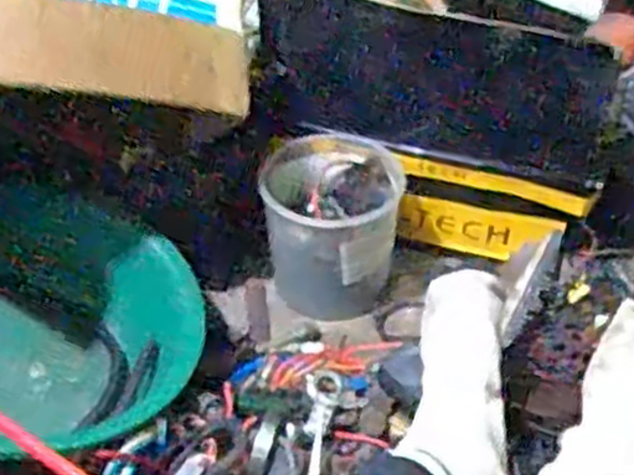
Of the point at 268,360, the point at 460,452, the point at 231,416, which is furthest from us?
the point at 268,360

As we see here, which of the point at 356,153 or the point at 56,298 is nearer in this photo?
the point at 56,298

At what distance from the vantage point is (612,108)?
1017 mm

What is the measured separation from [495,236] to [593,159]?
0.152m

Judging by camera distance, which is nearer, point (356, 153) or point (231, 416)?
point (231, 416)

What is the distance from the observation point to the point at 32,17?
31.30 inches

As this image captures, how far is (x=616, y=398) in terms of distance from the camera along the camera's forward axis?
752mm

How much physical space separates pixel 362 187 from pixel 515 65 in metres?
0.240

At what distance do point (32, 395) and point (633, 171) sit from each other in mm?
731

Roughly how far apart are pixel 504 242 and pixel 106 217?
19.16 inches

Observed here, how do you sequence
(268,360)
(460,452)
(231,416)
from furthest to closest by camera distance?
(268,360)
(231,416)
(460,452)

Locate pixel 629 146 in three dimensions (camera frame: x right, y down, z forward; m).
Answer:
(0.374, -0.108, 1.024)

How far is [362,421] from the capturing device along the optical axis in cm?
89.5

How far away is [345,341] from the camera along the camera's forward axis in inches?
40.11

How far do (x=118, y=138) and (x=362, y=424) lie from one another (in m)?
0.399

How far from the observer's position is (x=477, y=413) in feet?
2.541

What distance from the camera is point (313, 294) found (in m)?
1.065

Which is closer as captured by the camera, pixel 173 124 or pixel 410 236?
pixel 173 124

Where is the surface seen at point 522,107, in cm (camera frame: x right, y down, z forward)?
(24.9, -15.7, 103.5)

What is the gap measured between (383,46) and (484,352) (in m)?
0.421

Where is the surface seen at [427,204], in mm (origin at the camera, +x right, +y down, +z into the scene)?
(141, -43, 1096)

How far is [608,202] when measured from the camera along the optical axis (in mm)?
1032

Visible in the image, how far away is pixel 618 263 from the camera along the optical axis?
103.6cm
